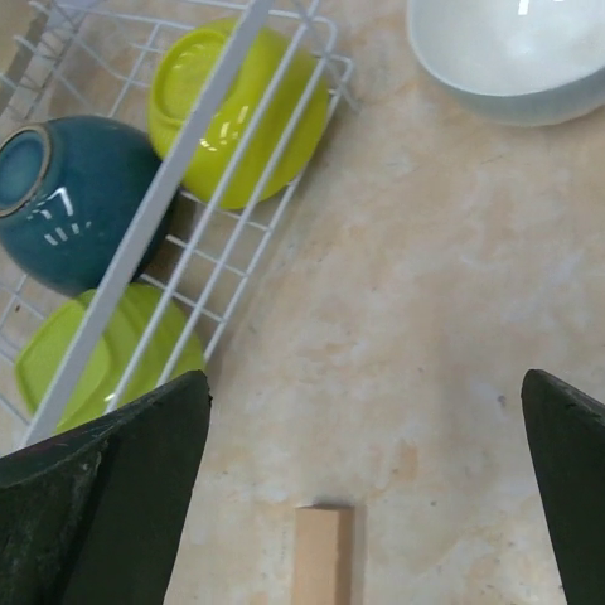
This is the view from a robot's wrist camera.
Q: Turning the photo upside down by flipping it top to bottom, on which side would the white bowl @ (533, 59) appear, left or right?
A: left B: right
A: B
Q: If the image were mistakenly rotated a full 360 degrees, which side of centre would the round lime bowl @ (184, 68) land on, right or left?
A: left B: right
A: A
